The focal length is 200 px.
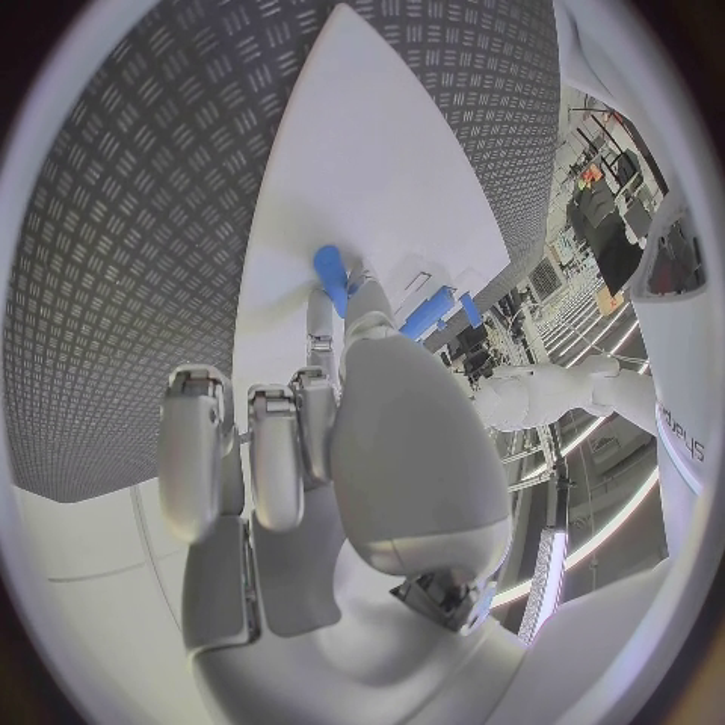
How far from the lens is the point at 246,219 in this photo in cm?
7.0

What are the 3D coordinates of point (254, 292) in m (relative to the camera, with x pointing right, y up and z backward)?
(-0.054, 0.030, -0.099)

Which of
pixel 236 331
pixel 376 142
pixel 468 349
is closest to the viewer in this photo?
pixel 376 142

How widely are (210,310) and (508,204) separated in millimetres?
249

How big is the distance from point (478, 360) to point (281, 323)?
1.98 meters

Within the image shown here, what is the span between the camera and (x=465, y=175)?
0.10m

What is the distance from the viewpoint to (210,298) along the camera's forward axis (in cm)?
8.9

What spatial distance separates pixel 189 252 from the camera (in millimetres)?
65

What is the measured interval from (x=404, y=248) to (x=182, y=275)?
13.2 centimetres

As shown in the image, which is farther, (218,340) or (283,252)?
(218,340)

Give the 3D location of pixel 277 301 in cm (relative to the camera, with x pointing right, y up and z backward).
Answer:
(-4.6, 2.9, -11.4)

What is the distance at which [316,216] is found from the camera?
0.08m

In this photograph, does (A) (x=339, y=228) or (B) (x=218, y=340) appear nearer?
(A) (x=339, y=228)

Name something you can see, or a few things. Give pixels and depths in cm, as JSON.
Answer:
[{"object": "blue peg", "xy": [328, 275], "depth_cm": 10.5}]

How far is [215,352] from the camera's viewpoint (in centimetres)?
12.4

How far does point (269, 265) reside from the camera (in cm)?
9.1

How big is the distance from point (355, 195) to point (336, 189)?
1.1 cm

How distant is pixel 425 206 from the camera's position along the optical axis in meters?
0.11
